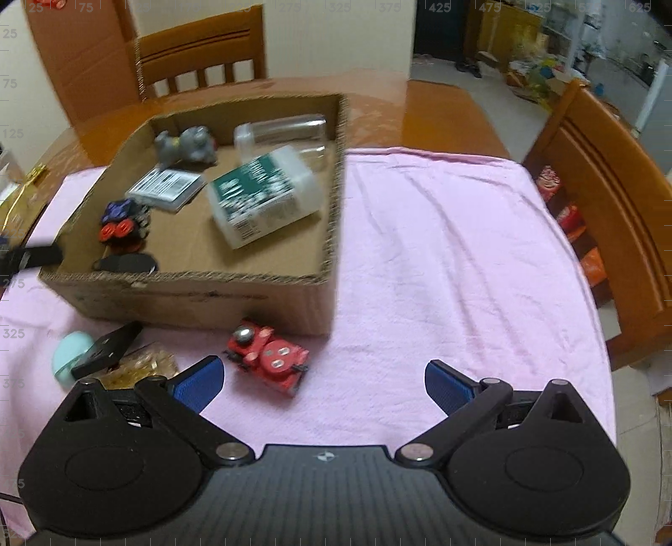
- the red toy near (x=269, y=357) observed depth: 18 cm.
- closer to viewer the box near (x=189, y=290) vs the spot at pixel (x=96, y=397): The spot at pixel (x=96, y=397).
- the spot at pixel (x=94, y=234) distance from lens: 25 cm.
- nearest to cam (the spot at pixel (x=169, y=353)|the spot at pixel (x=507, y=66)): The spot at pixel (x=169, y=353).
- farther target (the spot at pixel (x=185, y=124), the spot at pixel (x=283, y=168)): The spot at pixel (x=185, y=124).
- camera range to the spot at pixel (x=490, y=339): 22 cm.
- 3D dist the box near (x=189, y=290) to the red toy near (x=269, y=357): 6 cm.
